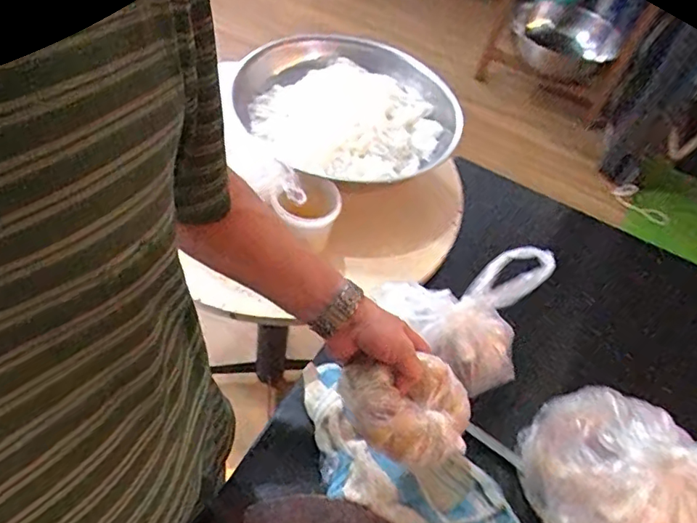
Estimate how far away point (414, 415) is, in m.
0.564
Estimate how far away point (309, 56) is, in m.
0.851
